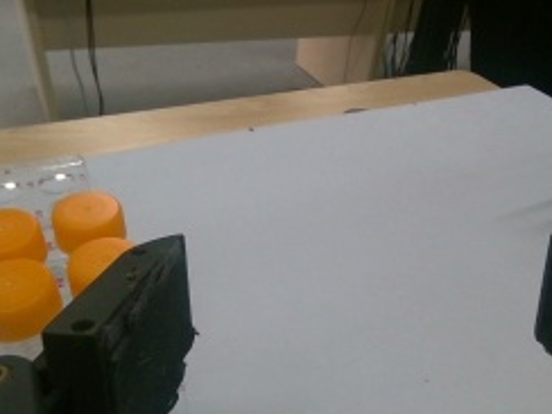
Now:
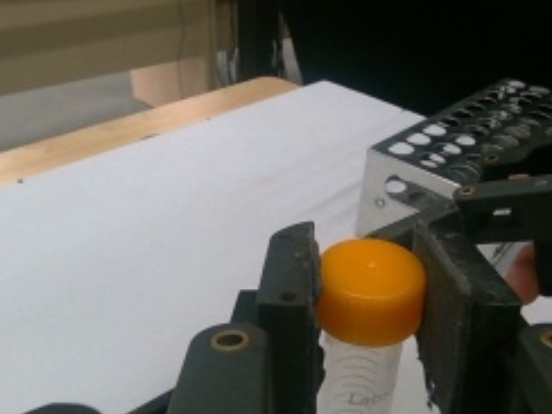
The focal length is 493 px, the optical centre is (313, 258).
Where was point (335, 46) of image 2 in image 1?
[518, 47]
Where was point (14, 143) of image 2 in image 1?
[185, 88]
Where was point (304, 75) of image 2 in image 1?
[474, 72]
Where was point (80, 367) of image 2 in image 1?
[308, 308]
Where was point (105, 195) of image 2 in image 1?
[323, 158]
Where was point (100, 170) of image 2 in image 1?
[318, 134]
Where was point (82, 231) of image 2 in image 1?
[305, 187]
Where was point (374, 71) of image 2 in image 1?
out of view
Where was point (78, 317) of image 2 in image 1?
[304, 264]
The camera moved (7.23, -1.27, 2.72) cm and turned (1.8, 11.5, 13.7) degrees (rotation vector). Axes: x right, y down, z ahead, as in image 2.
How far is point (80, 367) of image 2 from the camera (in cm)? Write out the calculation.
Match in image 1: (308, 308)
Lens distortion: small
Without the rotation = (308, 308) rotated by (-1.8, -11.5, -13.7) degrees = (223, 337)
Parallax in x = 223 - 80 = 143 px
Pixels from centre = 223 - 313 = -90 px
Depth = (focal length × move right - pixels from centre × move ahead) / parallax = (493 × 7.23 - (-90) × 2.72) / 143 = (3564.39 - (-244.8)) / 143 = 3809.19 / 143 = 26.6 cm
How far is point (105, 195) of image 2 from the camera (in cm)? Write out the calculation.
Match in image 1: (323, 158)
Lens distortion: small
Without the rotation = (323, 158) rotated by (-1.8, -11.5, -13.7) degrees = (202, 184)
Parallax in x = 202 - 105 = 97 px
Pixels from centre = 202 - 313 = -111 px
Depth = (focal length × move right - pixels from centre × move ahead) / parallax = (493 × 7.23 - (-111) × 2.72) / 97 = (3564.39 - (-301.92)) / 97 = 3866.31 / 97 = 39.9 cm
